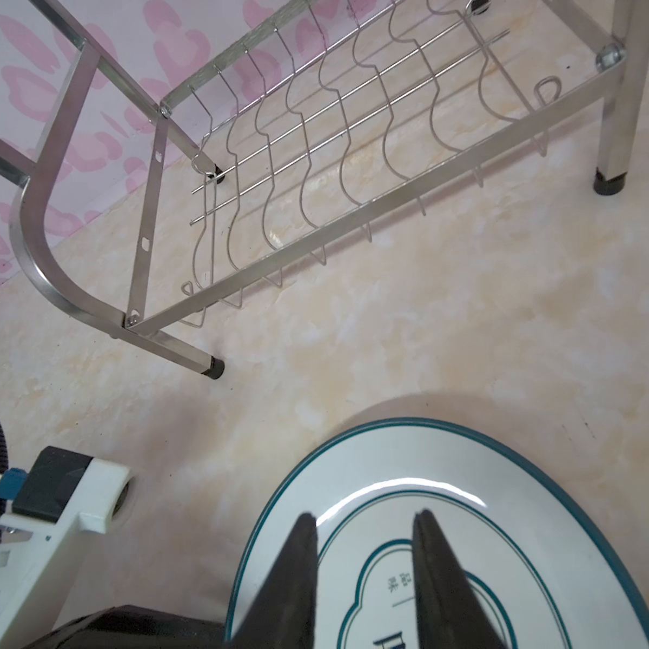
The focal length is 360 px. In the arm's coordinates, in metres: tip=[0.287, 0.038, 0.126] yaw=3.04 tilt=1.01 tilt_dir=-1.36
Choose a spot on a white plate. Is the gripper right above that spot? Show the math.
White plate: at (553, 587)
Spot straight below the gripper: (455, 528)
Gap right in the picture ≈ 0.041 m
Gap up in the picture ≈ -0.021 m
Picture right, in the arm's axes = (cos(yaw), sin(yaw)) = (cos(3.04), sin(3.04)) = (-0.995, 0.101)
Picture up, in the arm's axes = (-sin(yaw), cos(yaw)) = (-0.101, -0.995)
Move = gap right · picture right + gap up · picture up = 0.041 · (-0.995, 0.101) + (-0.021) · (-0.101, -0.995) = (-0.039, 0.025) m
Goal = tip + move = (0.287, 0.038) + (-0.039, 0.025) = (0.248, 0.063) m
Distance to move = √((-0.039)² + 0.025²) = 0.046 m
Lined up (within 0.02 m)? 0.046 ≥ 0.02, so no
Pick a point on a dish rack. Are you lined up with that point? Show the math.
Dish rack: at (326, 156)
Spot straight below the gripper: (455, 528)
Gap right in the picture ≈ -0.086 m
Gap up in the picture ≈ 0.300 m
Picture right, in the arm's axes = (cos(yaw), sin(yaw)) = (cos(3.04), sin(3.04)) = (-0.995, 0.101)
Picture up, in the arm's axes = (-sin(yaw), cos(yaw)) = (-0.101, -0.995)
Move = gap right · picture right + gap up · picture up = -0.086 · (-0.995, 0.101) + 0.300 · (-0.101, -0.995) = (0.055, -0.307) m
Goal = tip + move = (0.287, 0.038) + (0.055, -0.307) = (0.342, -0.269) m
Distance to move = √(0.055² + (-0.307)²) = 0.312 m
Lined up (within 0.02 m)? 0.312 ≥ 0.02, so no
